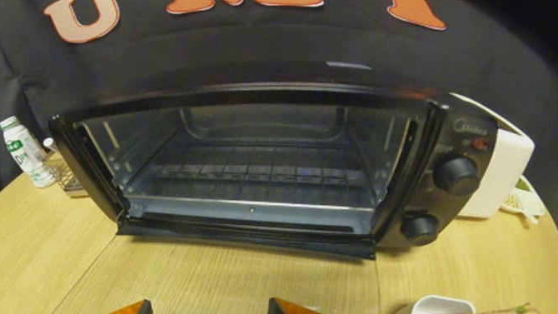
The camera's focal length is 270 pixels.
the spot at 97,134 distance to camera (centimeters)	22.3
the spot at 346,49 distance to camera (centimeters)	61.1
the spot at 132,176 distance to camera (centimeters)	28.1
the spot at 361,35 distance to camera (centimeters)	58.0
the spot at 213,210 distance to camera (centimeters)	28.6
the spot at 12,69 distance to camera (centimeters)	65.2
